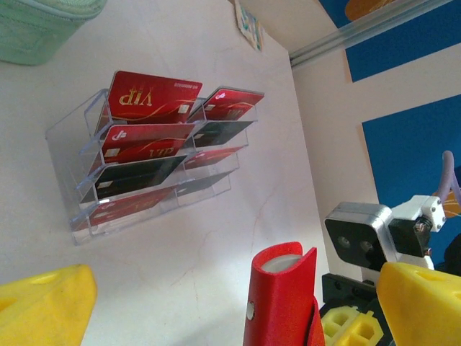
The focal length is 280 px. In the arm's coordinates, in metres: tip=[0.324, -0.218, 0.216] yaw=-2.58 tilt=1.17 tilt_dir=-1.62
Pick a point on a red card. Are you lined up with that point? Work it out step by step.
Red card: at (141, 99)
Where the gripper would land, going straight down: (18, 286)
Gap right in the picture ≈ 0.016 m
Gap up in the picture ≈ 0.128 m
Picture right, in the arm's axes = (cos(yaw), sin(yaw)) = (cos(-2.58), sin(-2.58)) = (-0.846, -0.533)
Picture up, in the arm's axes = (-sin(yaw), cos(yaw)) = (0.533, -0.846)
Move = gap right · picture right + gap up · picture up = 0.016 · (-0.846, -0.533) + 0.128 · (0.533, -0.846) = (0.055, -0.117) m
Goal = tip + move = (0.324, -0.218) + (0.055, -0.117) = (0.379, -0.335) m
Distance to move = √(0.055² + (-0.117)²) = 0.129 m
Lined up (within 0.02 m)? 0.129 ≥ 0.02, so no
